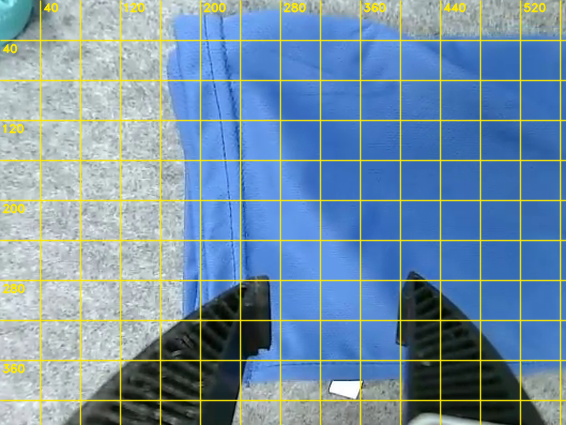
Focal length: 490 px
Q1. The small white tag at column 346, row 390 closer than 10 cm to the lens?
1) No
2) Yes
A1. 1

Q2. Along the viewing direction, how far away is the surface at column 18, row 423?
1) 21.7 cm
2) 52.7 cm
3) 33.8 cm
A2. 1

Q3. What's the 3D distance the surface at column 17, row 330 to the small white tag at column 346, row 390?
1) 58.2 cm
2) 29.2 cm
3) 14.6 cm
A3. 3

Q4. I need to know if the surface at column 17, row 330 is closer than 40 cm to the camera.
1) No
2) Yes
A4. 2

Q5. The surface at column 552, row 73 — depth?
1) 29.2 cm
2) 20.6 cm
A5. 2

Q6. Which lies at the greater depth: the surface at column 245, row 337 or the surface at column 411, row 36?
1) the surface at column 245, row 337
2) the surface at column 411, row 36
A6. 2

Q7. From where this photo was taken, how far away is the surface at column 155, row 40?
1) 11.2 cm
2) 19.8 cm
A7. 2

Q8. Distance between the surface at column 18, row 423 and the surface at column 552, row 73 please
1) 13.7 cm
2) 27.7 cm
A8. 2

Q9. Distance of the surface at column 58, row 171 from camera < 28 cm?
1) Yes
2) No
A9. 1

